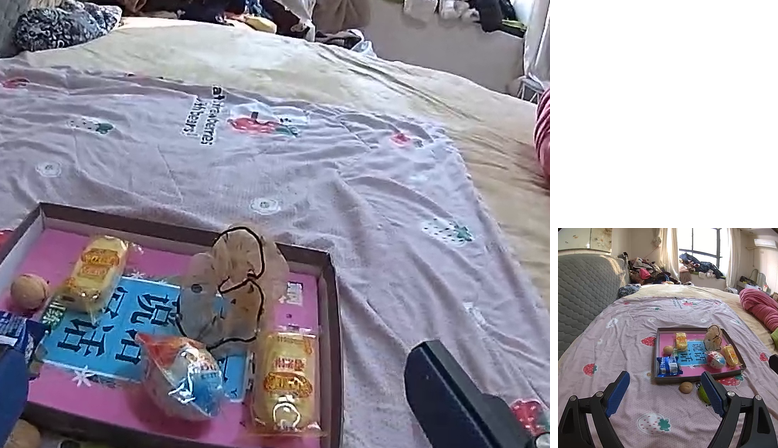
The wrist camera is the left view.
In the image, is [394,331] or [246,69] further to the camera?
[246,69]

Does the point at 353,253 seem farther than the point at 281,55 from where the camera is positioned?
No

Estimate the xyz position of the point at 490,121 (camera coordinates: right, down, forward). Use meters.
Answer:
(0.586, -0.268, 1.164)

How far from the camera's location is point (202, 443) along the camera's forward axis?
0.273 meters

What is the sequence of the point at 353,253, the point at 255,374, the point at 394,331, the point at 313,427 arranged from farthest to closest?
the point at 353,253 > the point at 394,331 > the point at 255,374 > the point at 313,427

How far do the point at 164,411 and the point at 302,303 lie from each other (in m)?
0.183

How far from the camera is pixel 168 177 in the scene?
57.5 cm

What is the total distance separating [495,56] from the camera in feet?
8.528

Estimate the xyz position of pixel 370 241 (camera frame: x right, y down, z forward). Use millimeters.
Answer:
(110, 20, 536)

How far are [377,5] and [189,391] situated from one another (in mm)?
2701

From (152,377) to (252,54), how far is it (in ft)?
3.671

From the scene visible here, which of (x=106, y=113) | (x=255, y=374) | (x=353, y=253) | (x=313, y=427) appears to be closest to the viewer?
(x=313, y=427)

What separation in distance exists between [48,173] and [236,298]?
12.10 inches

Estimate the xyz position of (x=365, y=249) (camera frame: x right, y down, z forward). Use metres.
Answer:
(0.102, 0.029, 0.524)

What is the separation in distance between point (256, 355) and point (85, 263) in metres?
0.171

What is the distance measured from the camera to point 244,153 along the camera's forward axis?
65.3 centimetres

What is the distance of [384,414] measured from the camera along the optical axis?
0.350 m

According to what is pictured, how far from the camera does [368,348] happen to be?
1.341 feet

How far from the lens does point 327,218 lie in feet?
1.832

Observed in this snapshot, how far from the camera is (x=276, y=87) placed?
3.351 ft

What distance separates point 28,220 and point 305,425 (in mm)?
324

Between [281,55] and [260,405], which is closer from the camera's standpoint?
[260,405]

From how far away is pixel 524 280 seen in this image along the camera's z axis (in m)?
0.529
